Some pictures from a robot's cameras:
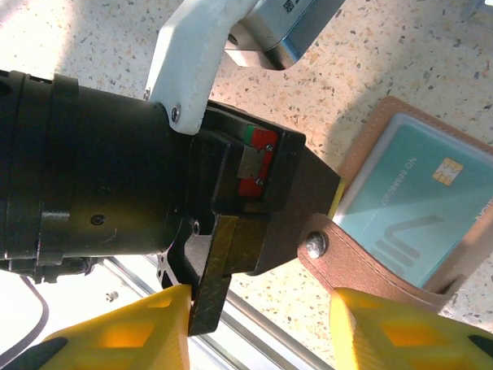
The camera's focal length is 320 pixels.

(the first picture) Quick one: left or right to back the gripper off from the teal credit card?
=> left
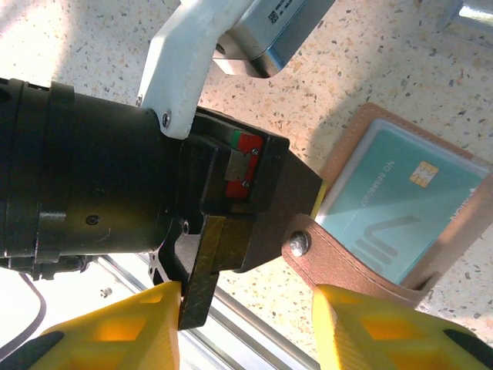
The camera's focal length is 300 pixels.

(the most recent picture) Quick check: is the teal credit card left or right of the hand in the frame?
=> right
